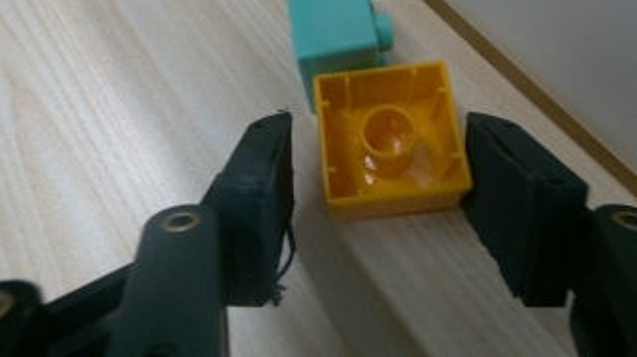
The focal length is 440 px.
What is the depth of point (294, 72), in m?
0.13
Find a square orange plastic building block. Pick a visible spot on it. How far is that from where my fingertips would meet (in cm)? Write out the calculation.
Where the fingertips would meet: at (375, 142), depth ≈ 11.2 cm
Square orange plastic building block: at (402, 132), depth ≈ 8.9 cm
Ahead = object depth - fingertip depth = 8.9 - 11.2 = -2.3 cm
Right of the fingertips ≈ 0.4 cm
Down from the fingertips ≈ -0.3 cm
Straight-line distance = √(ahead² + right² + down²) = √((-2.3)² + 0.4² + (-0.3)²) = 2.4 cm
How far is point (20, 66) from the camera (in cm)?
13.6
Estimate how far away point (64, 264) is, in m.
0.11
